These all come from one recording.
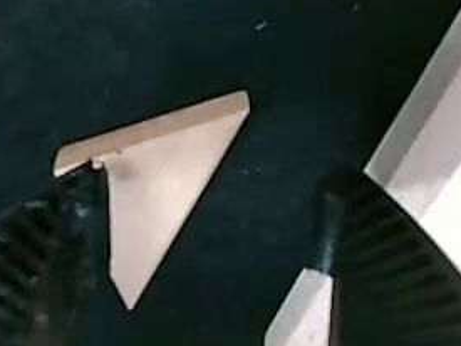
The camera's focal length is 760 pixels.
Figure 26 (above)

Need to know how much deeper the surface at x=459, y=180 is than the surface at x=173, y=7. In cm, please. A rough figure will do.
How much farther the surface at x=459, y=180 is than the surface at x=173, y=7 from the camera: 2 centimeters.
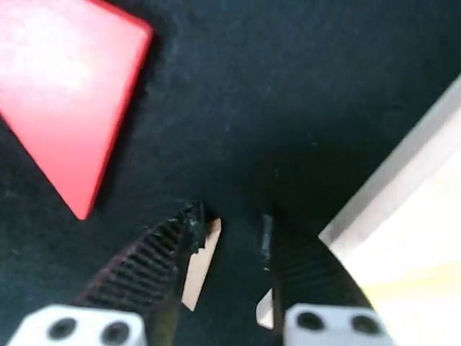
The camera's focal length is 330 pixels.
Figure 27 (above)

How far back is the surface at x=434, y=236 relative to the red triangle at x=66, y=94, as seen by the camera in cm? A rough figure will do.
Along the optical axis, the surface at x=434, y=236 lies beyond the red triangle at x=66, y=94 by 3 centimeters.
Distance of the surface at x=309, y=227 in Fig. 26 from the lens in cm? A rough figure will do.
The camera sees the surface at x=309, y=227 in Fig. 26 at a depth of 15 centimeters.
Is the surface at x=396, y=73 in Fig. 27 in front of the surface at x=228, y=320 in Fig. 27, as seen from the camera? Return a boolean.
true
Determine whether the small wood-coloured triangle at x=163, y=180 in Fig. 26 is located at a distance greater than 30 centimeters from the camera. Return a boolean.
false
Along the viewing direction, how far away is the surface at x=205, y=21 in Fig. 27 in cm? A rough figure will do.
Along the camera's viewing axis, the surface at x=205, y=21 in Fig. 27 is 9 centimeters out.
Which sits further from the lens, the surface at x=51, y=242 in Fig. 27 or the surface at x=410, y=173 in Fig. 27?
Ranking the surface at x=410, y=173 in Fig. 27 and the surface at x=51, y=242 in Fig. 27 by depth, the farther comes out as the surface at x=51, y=242 in Fig. 27.
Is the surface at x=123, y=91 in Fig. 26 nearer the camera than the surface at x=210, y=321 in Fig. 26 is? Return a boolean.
true
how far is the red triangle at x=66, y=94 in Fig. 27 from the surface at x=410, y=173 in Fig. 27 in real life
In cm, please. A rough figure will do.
Between the surface at x=410, y=173 in Fig. 27 and the red triangle at x=66, y=94 in Fig. 27, the distance is 11 centimeters.
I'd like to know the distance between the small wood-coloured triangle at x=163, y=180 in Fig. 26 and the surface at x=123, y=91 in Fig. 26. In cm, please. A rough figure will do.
The actual distance between the small wood-coloured triangle at x=163, y=180 in Fig. 26 and the surface at x=123, y=91 in Fig. 26 is close to 2 centimeters.
